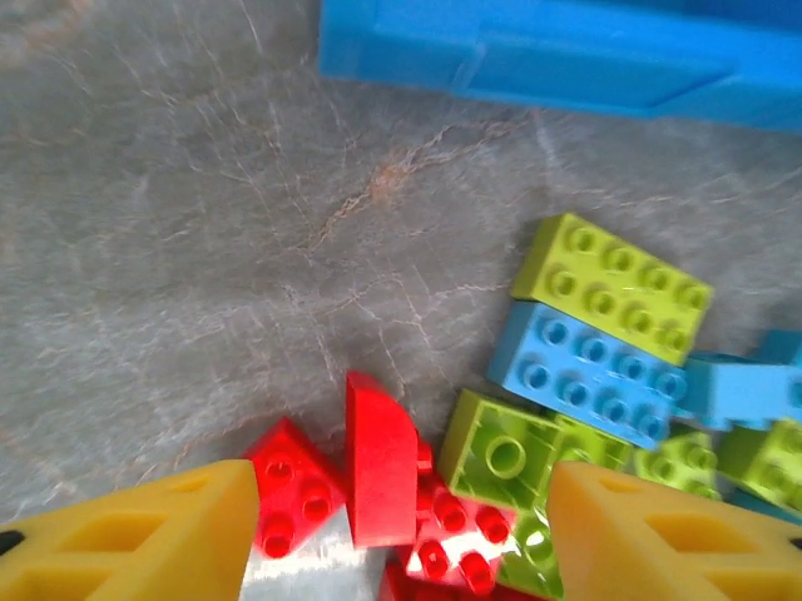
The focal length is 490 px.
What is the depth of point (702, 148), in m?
0.197
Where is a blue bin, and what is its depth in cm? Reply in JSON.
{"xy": [703, 59], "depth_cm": 13.3}
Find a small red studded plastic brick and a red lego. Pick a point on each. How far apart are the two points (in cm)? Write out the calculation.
Small red studded plastic brick: pixel (464, 539), depth: about 16.4 cm
Red lego: pixel (302, 488), depth: about 15.3 cm
Gap across the image: about 5.6 cm
Depth gap = 16.4 - 15.3 = 1.1 cm
Total distance = sqrt(gap across the image^2 + depth gap^2) = sqrt(5.6^2 + 1.1^2) = 5.7 cm
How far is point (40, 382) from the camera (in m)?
0.156
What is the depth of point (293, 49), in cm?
16.7
